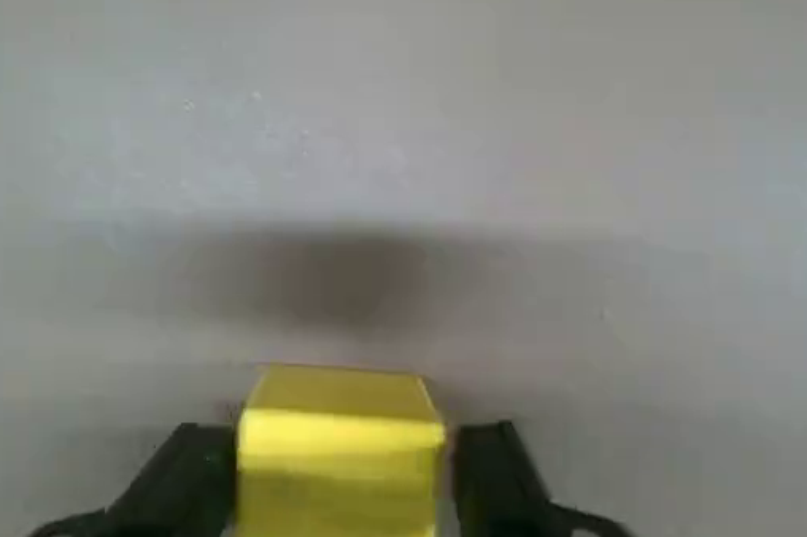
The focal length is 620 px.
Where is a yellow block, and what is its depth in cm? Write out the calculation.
Pixel: (340, 444)
Opposite edges: (239, 485), (434, 500)
Apparent span = √((434 − 239)² + (500 − 485)²) = 196 px
True span ≈ 4.2 cm
Distance = focal length × true span / apparent span = 620 × 4.2 / 196 = 13.3 cm
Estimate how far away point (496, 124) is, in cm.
19.3
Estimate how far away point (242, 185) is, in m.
0.186
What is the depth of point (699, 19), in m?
0.198
